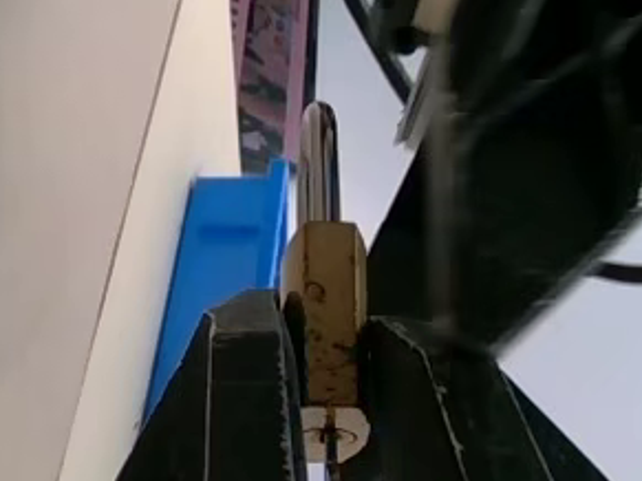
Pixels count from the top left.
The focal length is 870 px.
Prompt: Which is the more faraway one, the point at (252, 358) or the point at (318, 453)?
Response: point at (318, 453)

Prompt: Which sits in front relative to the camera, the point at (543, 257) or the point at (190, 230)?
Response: point at (543, 257)

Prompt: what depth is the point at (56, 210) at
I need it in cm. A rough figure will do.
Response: 31

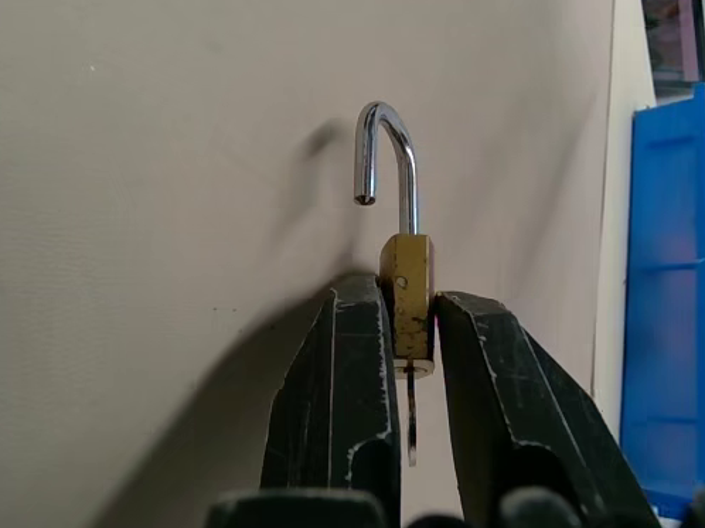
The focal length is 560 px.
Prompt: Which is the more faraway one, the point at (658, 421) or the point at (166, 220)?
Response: point at (658, 421)

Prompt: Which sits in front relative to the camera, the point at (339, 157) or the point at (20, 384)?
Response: point at (20, 384)

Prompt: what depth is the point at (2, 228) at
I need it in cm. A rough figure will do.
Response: 7

